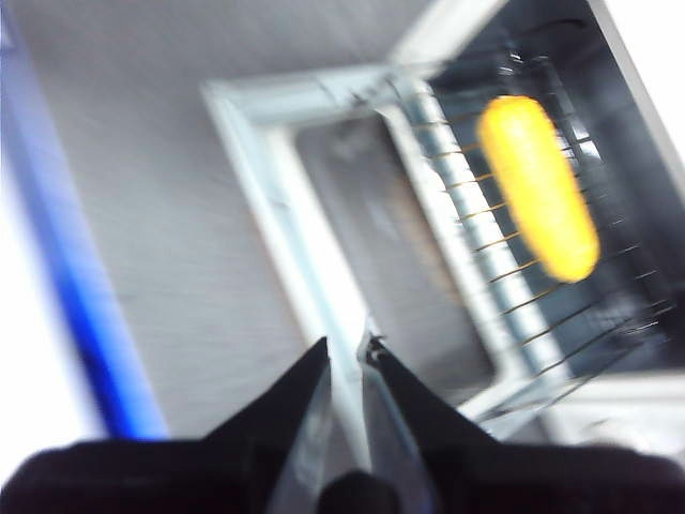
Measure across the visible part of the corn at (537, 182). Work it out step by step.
True size: about 13.7 cm
Endpoints: (499, 97), (581, 280)
Size in pixels = sqrt((581 - 499)^2 + (280 - 97)^2) = 201 px
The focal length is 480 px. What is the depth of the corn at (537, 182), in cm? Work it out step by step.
Depth = focal length * true size / size in pixels = 480 * 13.7 / 201 = 32.7 cm
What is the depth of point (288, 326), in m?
0.34
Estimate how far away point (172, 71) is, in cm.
36.0
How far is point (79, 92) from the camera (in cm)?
32.8
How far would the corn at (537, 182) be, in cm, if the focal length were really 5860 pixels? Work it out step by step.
Depth = focal length * true size / size in pixels = 5860 * 13.7 / 201 = 399.4 cm
